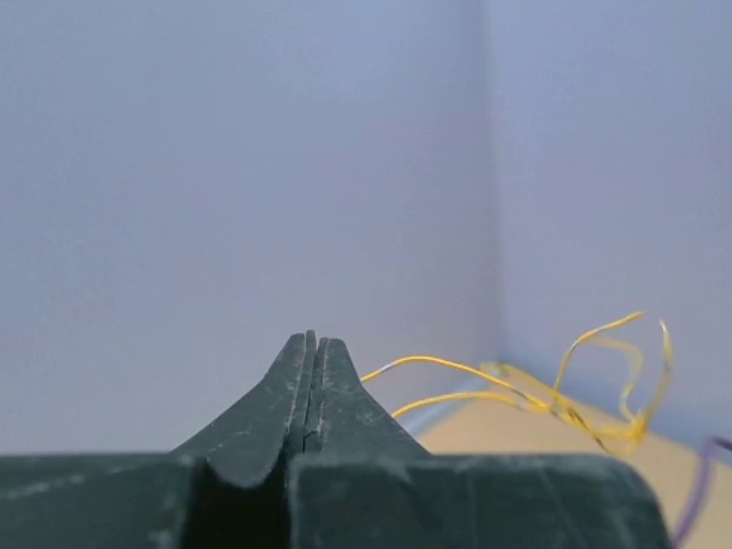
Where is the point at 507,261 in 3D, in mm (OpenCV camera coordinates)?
(244, -22, 1025)

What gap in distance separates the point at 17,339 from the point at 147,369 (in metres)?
0.145

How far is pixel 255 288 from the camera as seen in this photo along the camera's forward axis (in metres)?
0.734

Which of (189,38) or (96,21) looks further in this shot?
(189,38)

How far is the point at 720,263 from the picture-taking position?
752mm

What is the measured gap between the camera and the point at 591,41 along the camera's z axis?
30.76 inches

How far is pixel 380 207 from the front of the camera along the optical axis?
0.832m

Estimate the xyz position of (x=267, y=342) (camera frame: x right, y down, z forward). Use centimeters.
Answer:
(-13.0, 9.0, 76.6)

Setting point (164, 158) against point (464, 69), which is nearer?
point (164, 158)

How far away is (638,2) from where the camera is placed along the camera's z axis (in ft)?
2.369

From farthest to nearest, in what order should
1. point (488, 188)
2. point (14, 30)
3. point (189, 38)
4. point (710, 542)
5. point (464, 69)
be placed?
1. point (488, 188)
2. point (464, 69)
3. point (710, 542)
4. point (189, 38)
5. point (14, 30)

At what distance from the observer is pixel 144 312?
0.649m

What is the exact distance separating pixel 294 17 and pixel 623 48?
0.415 meters

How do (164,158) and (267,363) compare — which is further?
(267,363)

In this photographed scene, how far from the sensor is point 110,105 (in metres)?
0.574

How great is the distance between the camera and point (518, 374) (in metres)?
1.082

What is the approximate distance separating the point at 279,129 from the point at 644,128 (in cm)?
46.6

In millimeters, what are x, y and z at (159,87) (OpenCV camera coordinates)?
(-215, -194, 601)

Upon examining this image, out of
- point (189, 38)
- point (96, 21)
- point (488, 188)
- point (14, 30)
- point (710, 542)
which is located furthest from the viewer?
point (488, 188)

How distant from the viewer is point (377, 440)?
0.269 ft

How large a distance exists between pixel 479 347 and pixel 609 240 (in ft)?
1.003

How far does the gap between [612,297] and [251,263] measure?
54.0 centimetres

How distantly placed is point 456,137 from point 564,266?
26.6 centimetres
